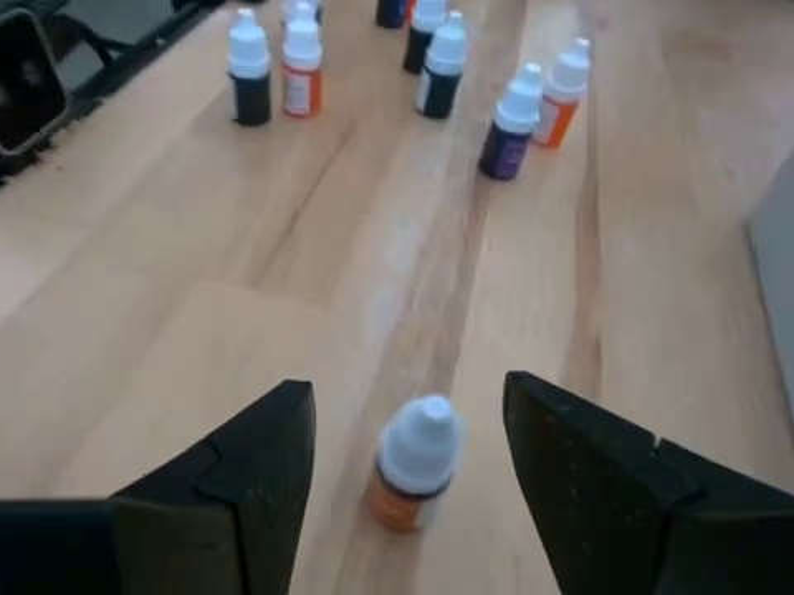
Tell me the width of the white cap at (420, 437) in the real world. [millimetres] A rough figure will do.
19 mm.
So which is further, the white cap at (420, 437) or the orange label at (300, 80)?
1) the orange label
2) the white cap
1) the orange label
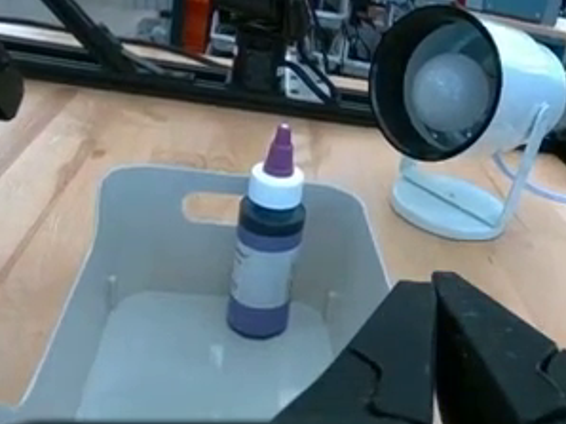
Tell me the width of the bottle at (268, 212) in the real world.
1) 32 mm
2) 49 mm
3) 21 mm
1) 32 mm
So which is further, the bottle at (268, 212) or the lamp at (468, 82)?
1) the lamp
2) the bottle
1) the lamp
